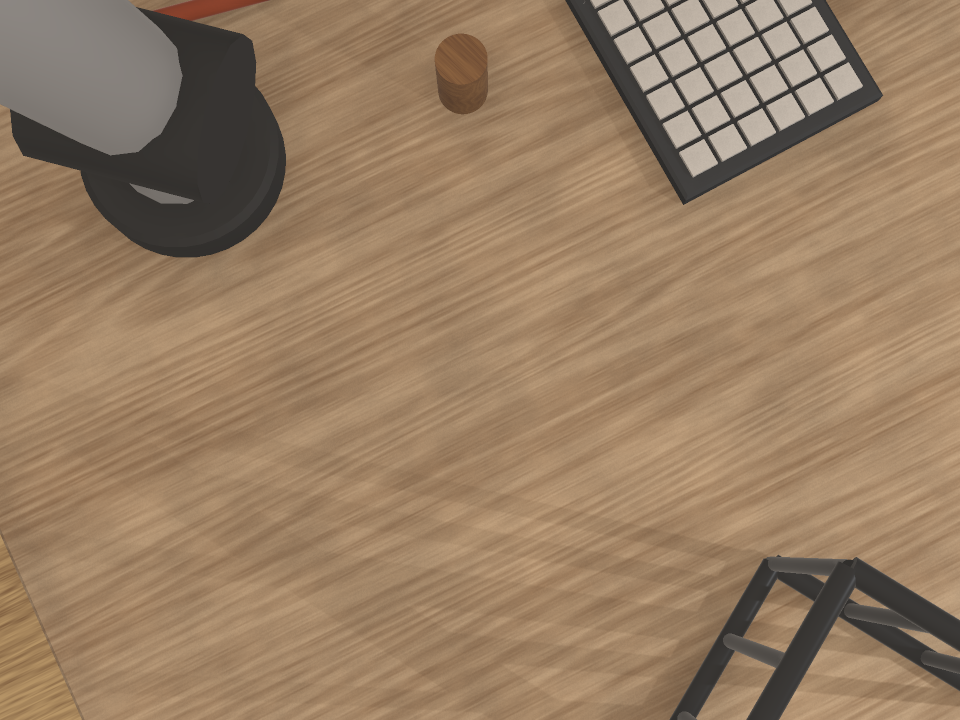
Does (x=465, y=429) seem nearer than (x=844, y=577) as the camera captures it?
No

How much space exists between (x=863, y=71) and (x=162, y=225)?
0.41 m

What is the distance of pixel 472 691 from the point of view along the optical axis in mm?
735

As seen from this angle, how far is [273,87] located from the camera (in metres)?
0.78

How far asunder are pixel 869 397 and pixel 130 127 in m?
0.43

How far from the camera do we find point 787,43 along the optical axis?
2.516 ft

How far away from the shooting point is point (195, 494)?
0.75 metres

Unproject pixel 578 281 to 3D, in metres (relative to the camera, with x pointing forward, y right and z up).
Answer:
(0.766, 0.056, 0.045)

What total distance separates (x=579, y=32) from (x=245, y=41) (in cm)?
22.1

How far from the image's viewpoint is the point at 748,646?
2.155 feet

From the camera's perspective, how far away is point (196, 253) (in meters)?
0.76

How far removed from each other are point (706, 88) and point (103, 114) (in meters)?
0.36

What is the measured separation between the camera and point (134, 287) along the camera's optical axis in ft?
2.52

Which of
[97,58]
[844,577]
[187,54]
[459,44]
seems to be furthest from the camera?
[459,44]

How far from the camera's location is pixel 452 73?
73.1 centimetres

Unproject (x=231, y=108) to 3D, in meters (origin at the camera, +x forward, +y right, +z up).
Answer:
(0.659, -0.122, 0.124)

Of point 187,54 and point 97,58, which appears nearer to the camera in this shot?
point 97,58
